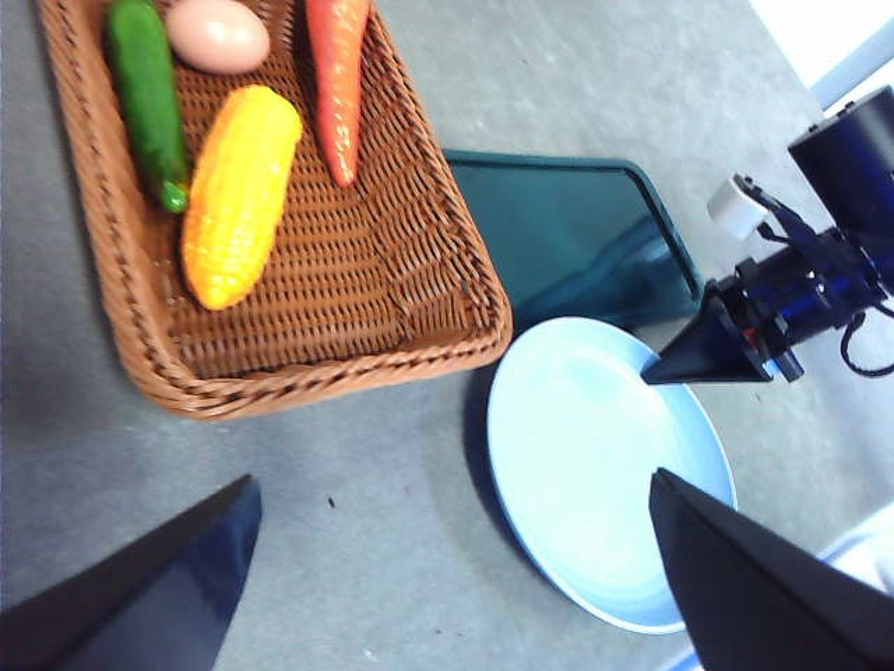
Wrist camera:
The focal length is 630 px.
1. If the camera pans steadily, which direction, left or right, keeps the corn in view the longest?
left
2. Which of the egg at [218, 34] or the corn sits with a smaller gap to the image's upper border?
the egg
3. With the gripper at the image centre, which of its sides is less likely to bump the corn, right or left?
right
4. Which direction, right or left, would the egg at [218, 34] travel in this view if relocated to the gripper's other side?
right
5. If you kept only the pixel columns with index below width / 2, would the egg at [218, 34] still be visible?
yes
